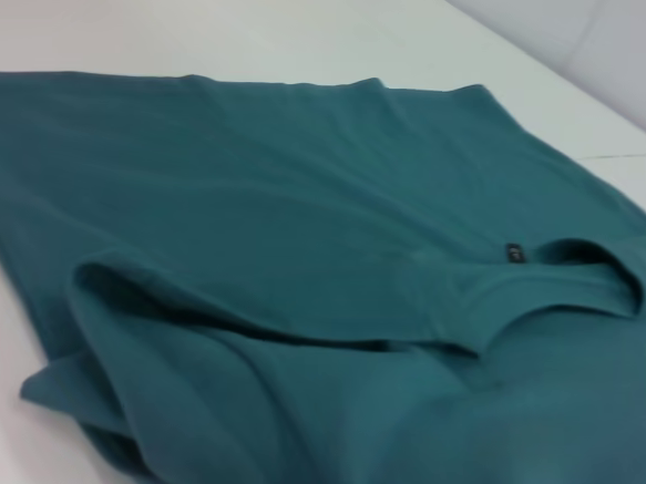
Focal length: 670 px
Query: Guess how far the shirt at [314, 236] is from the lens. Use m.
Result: It's roughly 0.390 m from the lens.
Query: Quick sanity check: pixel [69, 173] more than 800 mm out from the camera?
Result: no
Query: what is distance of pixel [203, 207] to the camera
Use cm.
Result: Maybe 37.5 cm.
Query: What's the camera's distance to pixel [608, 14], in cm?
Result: Maybe 87.0 cm.
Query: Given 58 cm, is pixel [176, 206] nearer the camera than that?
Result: yes
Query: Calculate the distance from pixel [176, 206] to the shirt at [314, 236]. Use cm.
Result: 7.9 cm or so.
